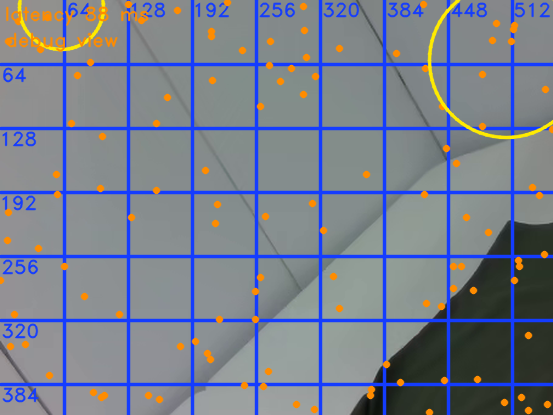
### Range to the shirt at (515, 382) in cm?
Approximately 54.2 cm

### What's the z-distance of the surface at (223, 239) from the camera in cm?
Approximately 100.6 cm

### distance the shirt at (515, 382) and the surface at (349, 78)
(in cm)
Approximately 71.9 cm

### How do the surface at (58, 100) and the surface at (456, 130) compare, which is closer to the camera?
The surface at (58, 100)

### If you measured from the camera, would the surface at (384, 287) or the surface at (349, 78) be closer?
The surface at (384, 287)

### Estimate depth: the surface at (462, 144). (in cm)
Approximately 122.3 cm

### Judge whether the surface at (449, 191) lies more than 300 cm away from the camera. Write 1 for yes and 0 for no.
0

